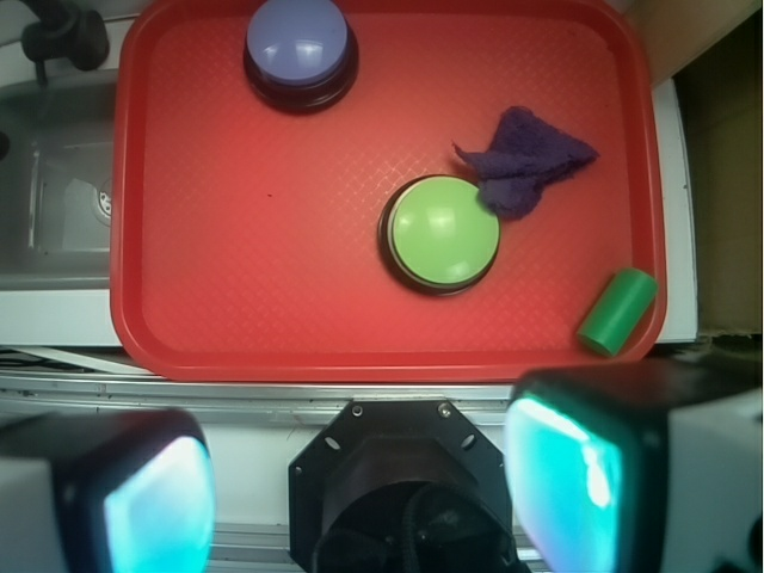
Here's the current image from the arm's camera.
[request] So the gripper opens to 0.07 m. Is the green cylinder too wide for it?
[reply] No.
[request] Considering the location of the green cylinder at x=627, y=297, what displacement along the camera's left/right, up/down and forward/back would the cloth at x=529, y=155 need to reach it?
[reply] Right: 0.070 m, down: 0.102 m, back: 0.005 m.
